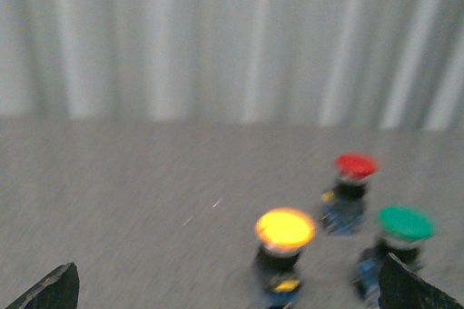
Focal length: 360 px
**If a robot wrongly reported which side of the yellow cap at column 284, row 230 the red-capped button at column 355, row 164 is on, what did it report, left or right?**
Left.

**If the picture were gradually cropped from its right side, which of the green-capped button at column 408, row 224 or the yellow cap at column 284, row 230 would survive longer?**
The yellow cap.

